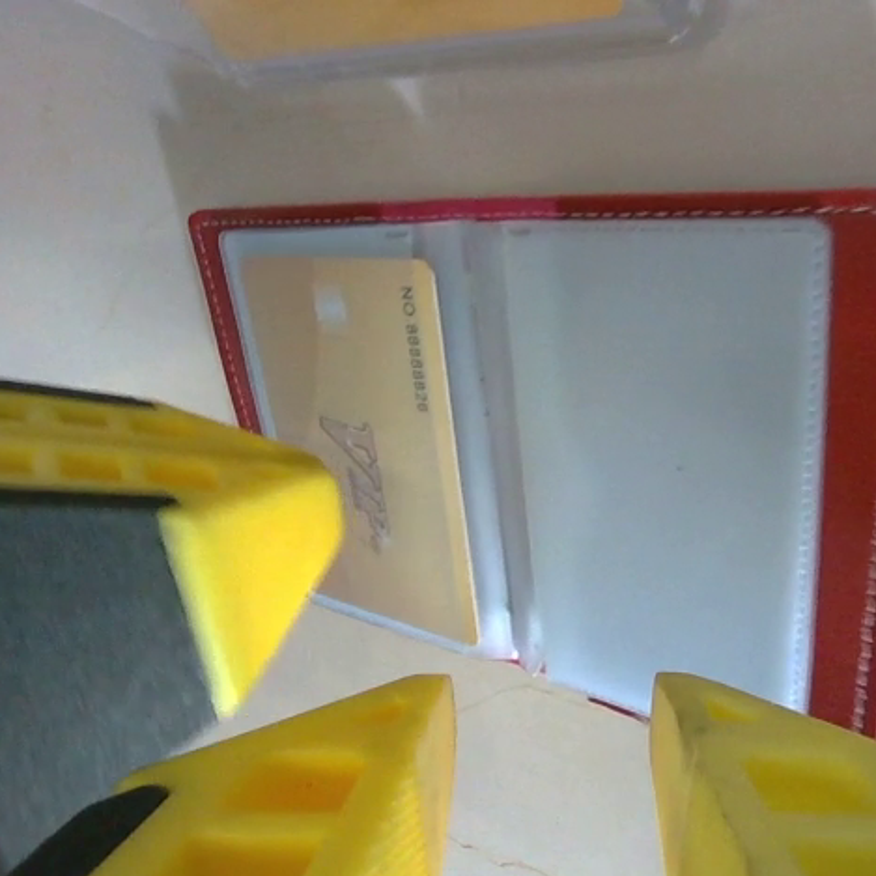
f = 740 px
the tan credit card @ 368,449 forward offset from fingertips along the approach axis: 7.0 centimeters
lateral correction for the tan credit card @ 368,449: left
